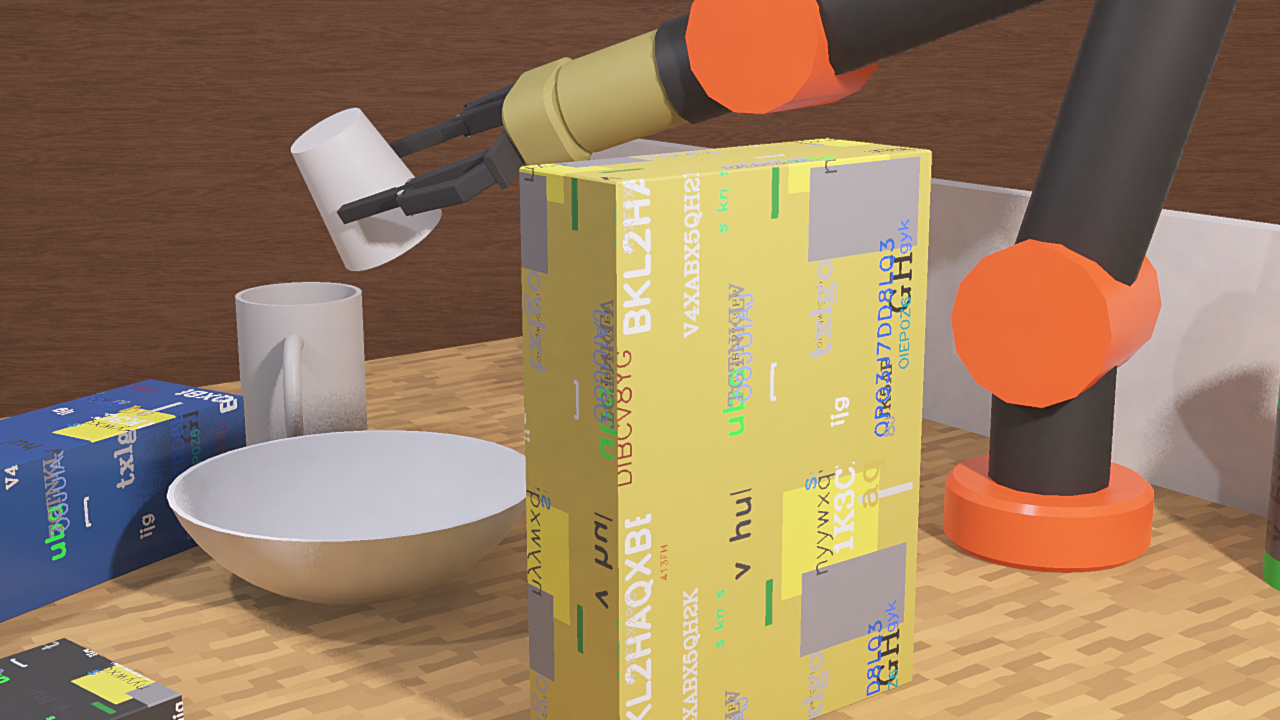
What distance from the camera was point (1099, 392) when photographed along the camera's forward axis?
853 mm

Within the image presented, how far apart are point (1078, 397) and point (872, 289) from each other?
23.3cm

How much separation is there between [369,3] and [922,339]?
3.060 m

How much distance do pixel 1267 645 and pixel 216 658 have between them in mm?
477

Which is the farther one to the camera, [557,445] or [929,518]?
[929,518]

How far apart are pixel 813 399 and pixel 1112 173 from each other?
0.823 feet

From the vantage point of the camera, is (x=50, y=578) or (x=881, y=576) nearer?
(x=881, y=576)

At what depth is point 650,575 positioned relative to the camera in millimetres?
617

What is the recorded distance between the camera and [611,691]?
62.2 centimetres

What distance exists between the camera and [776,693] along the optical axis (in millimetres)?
670

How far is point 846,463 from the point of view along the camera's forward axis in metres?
0.671

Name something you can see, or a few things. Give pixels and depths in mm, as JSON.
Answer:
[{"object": "bowl", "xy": [350, 506], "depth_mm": 910}, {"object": "cup", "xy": [354, 174], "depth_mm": 1074}]

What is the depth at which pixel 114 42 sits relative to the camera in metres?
3.549

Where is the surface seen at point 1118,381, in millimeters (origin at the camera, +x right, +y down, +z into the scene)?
(288, 13, 1004)

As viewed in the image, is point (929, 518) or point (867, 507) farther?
point (929, 518)

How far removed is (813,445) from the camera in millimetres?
658

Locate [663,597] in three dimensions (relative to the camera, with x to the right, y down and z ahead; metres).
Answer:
(0.009, 0.089, 0.623)

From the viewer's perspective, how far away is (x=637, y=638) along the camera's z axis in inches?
24.35
